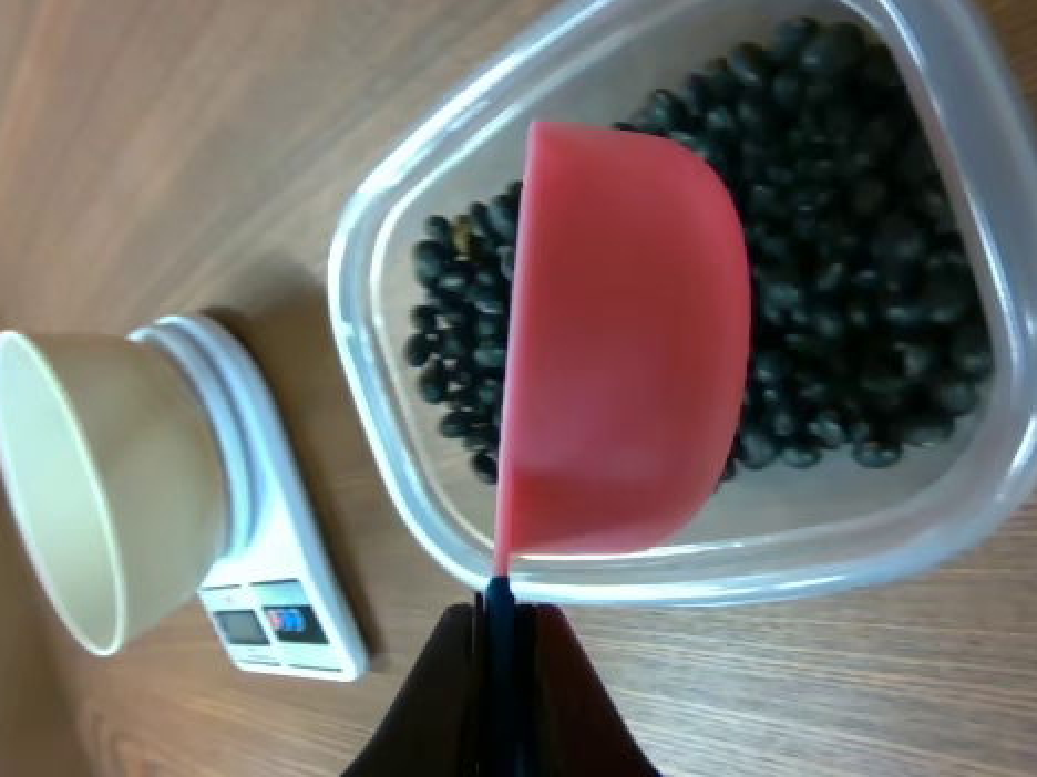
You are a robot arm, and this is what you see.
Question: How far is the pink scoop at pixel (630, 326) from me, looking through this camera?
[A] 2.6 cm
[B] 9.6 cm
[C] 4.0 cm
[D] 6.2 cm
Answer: B

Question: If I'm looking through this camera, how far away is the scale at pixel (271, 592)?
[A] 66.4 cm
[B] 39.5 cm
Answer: B

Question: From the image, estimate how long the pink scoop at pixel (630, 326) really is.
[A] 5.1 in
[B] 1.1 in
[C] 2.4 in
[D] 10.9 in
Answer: C

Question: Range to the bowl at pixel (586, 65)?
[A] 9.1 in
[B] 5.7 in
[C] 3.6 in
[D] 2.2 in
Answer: B

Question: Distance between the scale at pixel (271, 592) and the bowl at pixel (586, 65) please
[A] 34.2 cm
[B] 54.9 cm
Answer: A

